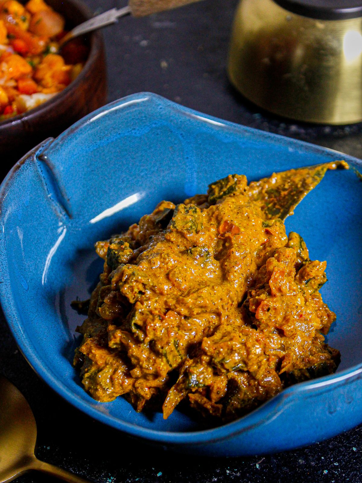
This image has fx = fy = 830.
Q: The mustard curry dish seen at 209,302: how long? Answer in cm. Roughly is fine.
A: In real life, the mustard curry dish seen at 209,302 is about 12 centimeters long.
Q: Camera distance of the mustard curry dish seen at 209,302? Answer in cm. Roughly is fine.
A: The depth at the mustard curry dish seen at 209,302 is 29 centimeters.
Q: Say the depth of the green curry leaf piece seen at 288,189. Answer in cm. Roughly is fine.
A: In camera coordinates, the green curry leaf piece seen at 288,189 has a depth of 35 centimeters.
